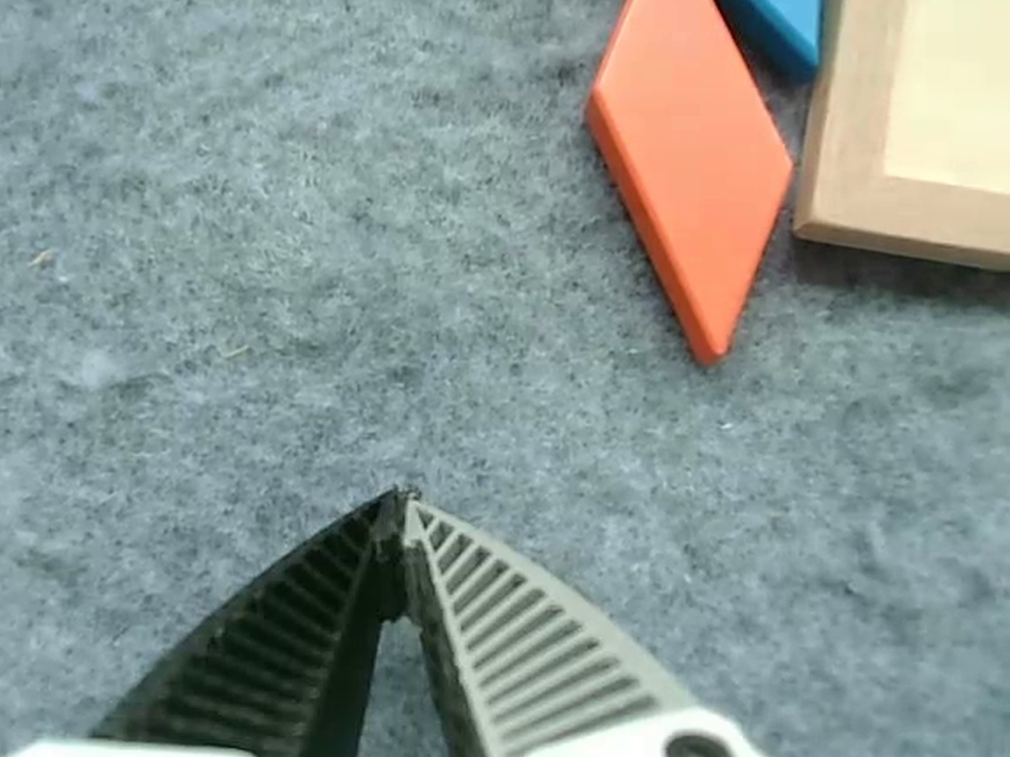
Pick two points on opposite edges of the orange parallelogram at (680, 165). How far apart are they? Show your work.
Actual span: about 2.6 cm
Edges: (620, 194), (773, 123)
Span in the image = sqrt((773 - 620)^2 + (194 - 123)^2) = 169 px
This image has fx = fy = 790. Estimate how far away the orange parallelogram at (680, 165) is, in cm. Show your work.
Depth = focal length * actual span / span in the image = 790 * 2.6 / 169 = 12.2 cm
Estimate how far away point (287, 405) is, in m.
0.14
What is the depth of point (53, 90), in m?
0.15
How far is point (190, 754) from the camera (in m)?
0.07
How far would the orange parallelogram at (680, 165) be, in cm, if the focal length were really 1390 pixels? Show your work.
Depth = focal length * actual span / span in the image = 1390 * 2.6 / 169 = 21.4 cm
